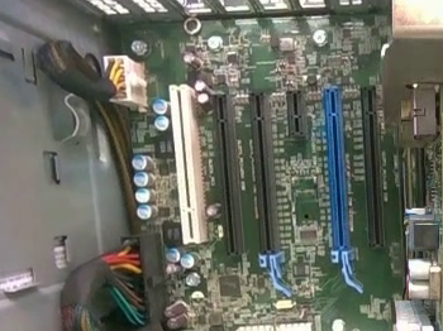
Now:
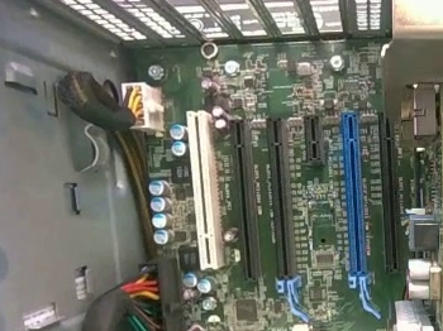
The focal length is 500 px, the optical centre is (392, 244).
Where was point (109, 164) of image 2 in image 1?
[91, 137]
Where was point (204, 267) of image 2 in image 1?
[187, 241]
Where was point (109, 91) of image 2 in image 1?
[91, 64]
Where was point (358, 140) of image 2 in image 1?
[341, 115]
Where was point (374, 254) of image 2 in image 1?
[357, 230]
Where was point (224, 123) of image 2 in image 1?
[207, 97]
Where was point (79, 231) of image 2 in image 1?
[58, 201]
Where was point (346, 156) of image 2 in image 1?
[328, 130]
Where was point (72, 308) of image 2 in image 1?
[51, 277]
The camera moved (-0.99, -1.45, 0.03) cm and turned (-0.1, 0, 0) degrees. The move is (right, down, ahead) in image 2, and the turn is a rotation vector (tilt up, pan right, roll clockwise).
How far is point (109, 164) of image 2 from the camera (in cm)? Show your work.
In image 1: (91, 137)
Lens distortion: small
Without the rotation = (91, 137) rotated by (0.1, 0, 0) degrees = (91, 136)
Parallax in y = 136 - 164 = -28 px
Pixels from centre = 136 - 244 = -108 px
Depth = (focal length * move down - pixels from centre * move ahead) / parallax = (500 * (-1.45) - (-108) * 0.03) / (-28) = (-725 - (-3.24)) / (-28) = -721.76 / (-28) = 25.8 cm
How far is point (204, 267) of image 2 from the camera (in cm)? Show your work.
In image 1: (187, 241)
Lens distortion: small
Without the rotation = (187, 241) rotated by (0.1, 0, 0) degrees = (187, 240)
Parallax in y = 240 - 267 = -27 px
Pixels from centre = 240 - 244 = -4 px
Depth = (focal length * move down - pixels from centre * move ahead) / parallax = (500 * (-1.45) - (-4) * 0.03) / (-27) = (-725 - (-0.12)) / (-27) = -724.88 / (-27) = 26.8 cm
